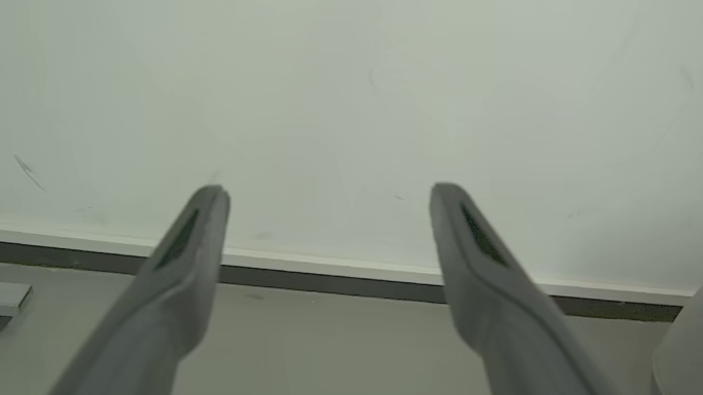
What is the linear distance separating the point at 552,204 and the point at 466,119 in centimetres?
20.9

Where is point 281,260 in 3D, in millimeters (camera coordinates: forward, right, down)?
(800, -111, 99)

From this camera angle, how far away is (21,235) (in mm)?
734

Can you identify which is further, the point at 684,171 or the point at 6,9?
the point at 684,171

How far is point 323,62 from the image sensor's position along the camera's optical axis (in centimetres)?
64.1

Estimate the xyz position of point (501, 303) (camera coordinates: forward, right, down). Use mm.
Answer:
(79, 23, 16)

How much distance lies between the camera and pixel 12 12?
57.5 centimetres

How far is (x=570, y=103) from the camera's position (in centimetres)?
69.9

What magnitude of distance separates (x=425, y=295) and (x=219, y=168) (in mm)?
405

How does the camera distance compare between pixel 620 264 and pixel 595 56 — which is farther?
pixel 620 264

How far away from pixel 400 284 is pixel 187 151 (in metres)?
0.406

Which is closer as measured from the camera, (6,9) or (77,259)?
(6,9)

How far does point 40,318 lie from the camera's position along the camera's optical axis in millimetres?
696

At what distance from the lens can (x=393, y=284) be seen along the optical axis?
2.778 feet

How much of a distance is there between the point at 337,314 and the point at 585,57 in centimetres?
52.0

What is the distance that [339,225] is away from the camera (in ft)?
2.565

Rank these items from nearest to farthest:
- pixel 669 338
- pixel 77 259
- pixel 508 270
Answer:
pixel 508 270
pixel 669 338
pixel 77 259

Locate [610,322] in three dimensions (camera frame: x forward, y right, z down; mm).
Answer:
(898, 443, 214)

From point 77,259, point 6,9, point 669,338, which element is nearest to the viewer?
point 6,9

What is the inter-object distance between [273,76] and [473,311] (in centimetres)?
60.0

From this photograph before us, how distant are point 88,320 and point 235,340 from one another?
0.215 m

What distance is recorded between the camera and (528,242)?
82.6 centimetres

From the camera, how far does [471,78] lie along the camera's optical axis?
670 mm
